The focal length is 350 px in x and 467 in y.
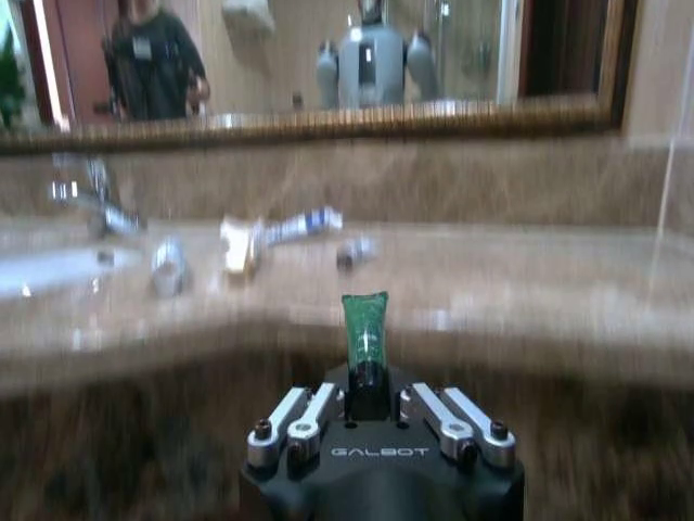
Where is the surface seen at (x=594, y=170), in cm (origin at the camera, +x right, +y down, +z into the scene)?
(42.9, -12.7, 61.2)

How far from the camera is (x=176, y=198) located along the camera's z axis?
81.2 centimetres

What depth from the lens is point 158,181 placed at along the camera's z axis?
0.814m

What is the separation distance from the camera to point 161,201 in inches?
32.40

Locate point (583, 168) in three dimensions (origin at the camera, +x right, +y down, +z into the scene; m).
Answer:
(0.412, -0.131, 0.615)

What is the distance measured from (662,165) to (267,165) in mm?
716

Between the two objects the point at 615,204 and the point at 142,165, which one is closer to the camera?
the point at 615,204

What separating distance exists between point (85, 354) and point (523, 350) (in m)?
0.389

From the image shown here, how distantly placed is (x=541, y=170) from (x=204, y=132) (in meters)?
0.678

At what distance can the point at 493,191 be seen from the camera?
25.84 inches

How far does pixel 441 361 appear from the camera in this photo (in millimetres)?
314

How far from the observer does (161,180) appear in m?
0.812

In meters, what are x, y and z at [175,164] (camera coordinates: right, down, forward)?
(-0.396, -0.176, 0.796)

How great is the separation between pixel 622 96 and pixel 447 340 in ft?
1.724

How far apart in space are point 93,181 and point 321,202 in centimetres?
47.2

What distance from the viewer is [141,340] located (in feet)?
1.086

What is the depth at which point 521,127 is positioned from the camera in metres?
0.621

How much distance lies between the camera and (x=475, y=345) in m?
0.308

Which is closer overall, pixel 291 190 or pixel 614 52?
pixel 614 52

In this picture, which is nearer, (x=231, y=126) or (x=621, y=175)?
(x=621, y=175)

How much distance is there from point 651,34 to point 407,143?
0.401 m
